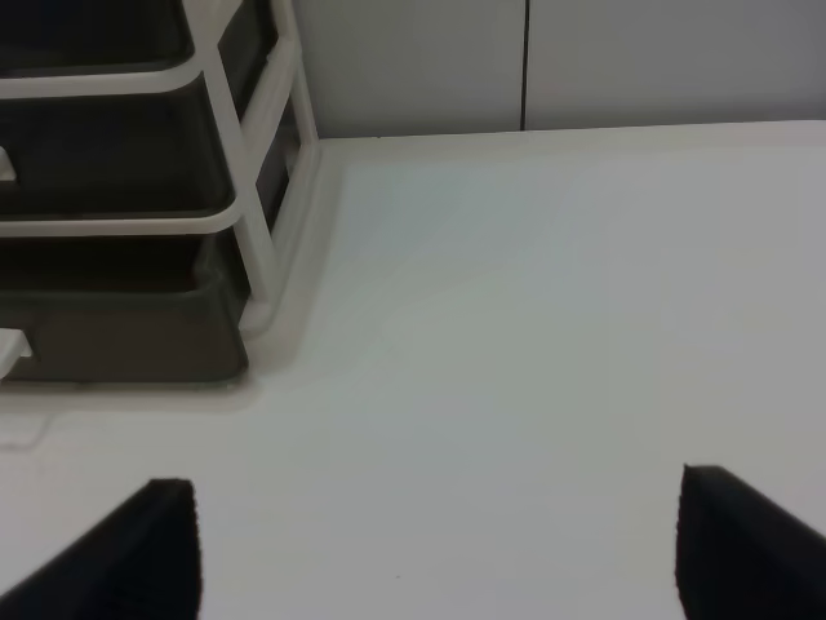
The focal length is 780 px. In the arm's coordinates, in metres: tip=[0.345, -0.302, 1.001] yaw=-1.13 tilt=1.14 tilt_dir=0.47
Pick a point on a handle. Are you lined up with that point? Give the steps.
Handle: pixel (16, 348)
Going straight down, the gripper lands: below the image
Offset right in the image ~ -0.239 m
Offset up in the image ~ 0.242 m
Image right, in the arm's axes = (cos(yaw), sin(yaw)) = (cos(-1.13), sin(-1.13)) = (0.427, -0.904)
Image up, in the arm's axes = (-sin(yaw), cos(yaw)) = (0.904, 0.427)
Move = offset right * image right + offset up * image up = -0.239 * (0.427, -0.904) + 0.242 * (0.904, 0.427) = (0.117, 0.319) m
Goal = tip + move = (0.345, -0.302) + (0.117, 0.319) = (0.462, 0.017) m
Distance to move = sqrt(0.117**2 + 0.319**2) = 0.340 m
Lined up (within 0.02 m)? 0.340 >= 0.02, so no
